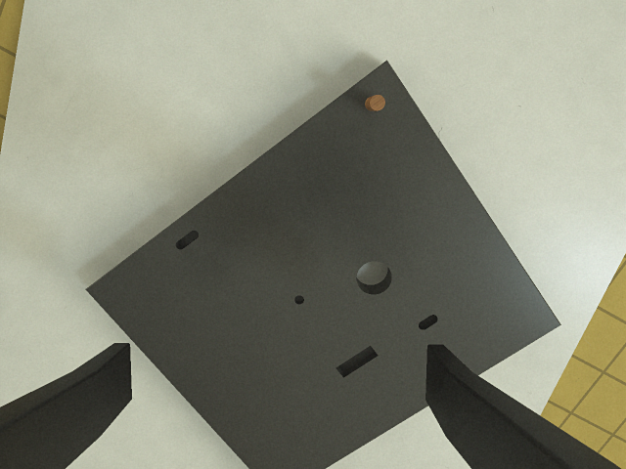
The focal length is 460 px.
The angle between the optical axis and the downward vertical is 15 degrees.
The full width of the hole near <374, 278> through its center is 0.6 inches.
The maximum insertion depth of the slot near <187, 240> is 0.2 inches.
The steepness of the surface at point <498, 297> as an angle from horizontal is 0 degrees.
